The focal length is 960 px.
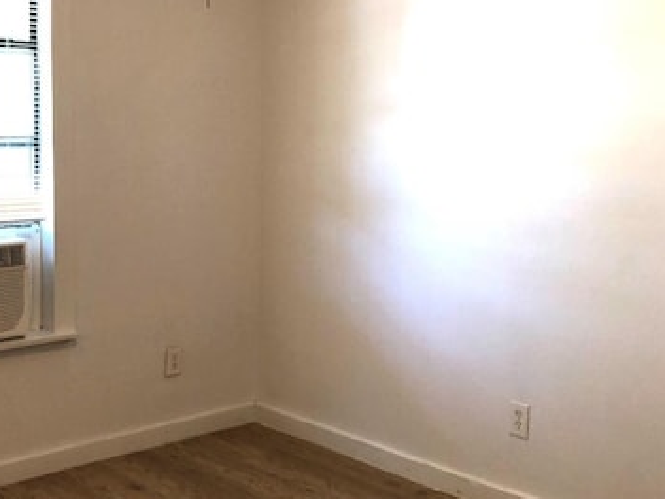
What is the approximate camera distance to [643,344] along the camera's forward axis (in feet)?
9.84

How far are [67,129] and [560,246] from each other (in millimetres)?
1872

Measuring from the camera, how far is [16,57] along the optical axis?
141 inches

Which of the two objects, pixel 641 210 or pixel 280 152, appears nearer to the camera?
pixel 641 210

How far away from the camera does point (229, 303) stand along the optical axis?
427 centimetres

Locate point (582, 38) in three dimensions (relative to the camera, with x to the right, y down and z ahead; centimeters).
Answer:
(80, -67, 304)

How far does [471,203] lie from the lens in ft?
11.3

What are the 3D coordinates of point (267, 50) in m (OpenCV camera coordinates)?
(-0.29, -0.88, 4.19)

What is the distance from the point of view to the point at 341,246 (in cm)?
396

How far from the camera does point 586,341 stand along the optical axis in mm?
3151

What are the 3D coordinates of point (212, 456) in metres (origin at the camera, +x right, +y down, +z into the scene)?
(-0.49, 0.84, 3.98)

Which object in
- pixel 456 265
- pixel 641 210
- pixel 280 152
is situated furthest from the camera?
pixel 280 152

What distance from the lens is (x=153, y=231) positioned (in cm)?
396

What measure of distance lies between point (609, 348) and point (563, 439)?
1.21ft

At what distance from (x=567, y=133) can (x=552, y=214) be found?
0.91ft

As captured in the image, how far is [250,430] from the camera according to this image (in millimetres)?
4310

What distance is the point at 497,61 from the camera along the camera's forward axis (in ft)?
10.8

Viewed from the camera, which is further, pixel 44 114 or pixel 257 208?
pixel 257 208

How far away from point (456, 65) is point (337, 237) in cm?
93

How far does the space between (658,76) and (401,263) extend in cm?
126

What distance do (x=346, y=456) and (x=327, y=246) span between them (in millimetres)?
863

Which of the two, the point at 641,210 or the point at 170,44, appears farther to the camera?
the point at 170,44

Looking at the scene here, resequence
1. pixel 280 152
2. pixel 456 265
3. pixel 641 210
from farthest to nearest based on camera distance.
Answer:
pixel 280 152 > pixel 456 265 > pixel 641 210
